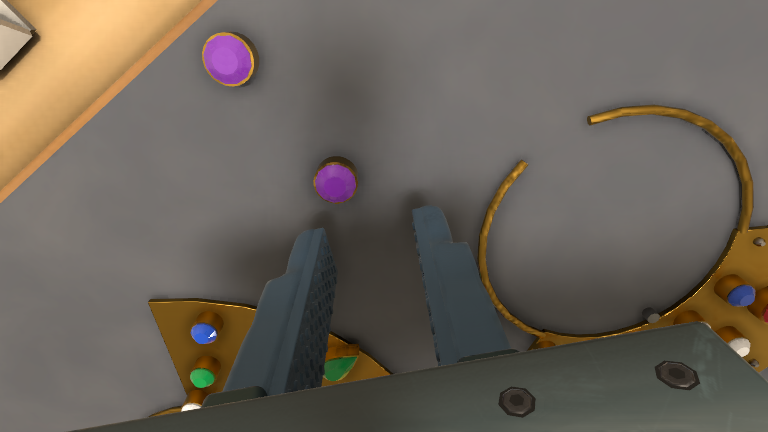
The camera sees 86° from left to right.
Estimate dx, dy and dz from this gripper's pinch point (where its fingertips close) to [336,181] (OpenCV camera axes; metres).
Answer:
(-0.015, -0.023, 0.012)

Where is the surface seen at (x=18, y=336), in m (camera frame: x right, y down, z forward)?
(-0.184, 0.061, 0.209)

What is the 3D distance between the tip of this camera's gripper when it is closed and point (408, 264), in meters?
0.049

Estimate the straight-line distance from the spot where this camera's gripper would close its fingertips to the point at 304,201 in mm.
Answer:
45

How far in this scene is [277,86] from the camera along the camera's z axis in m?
0.159

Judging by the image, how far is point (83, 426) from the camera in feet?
0.783

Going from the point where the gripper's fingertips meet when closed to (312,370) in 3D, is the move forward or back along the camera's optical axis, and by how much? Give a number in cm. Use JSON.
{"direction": "back", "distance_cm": 4.9}

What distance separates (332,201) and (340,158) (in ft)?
0.059

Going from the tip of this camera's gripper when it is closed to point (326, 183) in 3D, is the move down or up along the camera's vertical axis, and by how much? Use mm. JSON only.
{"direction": "up", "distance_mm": 22}

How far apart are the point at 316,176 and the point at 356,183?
16 mm

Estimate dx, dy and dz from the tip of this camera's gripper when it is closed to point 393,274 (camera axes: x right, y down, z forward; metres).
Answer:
(0.008, 0.019, 0.046)

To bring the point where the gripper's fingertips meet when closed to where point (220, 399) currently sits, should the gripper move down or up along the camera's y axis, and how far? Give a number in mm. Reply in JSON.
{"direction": "down", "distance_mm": 26}

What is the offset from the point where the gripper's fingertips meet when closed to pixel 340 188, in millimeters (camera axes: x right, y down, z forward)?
(-14, -20, 13)

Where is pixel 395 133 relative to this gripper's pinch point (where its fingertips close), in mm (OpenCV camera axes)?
(9, -43, 16)

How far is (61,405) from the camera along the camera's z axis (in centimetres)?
23.1

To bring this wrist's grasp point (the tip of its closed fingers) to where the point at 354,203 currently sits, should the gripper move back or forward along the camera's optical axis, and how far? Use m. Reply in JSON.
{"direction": "forward", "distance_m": 0.029}

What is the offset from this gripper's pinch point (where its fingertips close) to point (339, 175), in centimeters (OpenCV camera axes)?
(-1.4, -2.5, 1.2)

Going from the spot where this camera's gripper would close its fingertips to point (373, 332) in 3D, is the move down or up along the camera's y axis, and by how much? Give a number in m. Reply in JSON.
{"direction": "down", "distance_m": 0.051}

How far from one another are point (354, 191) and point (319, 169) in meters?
0.017

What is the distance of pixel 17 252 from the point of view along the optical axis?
188mm
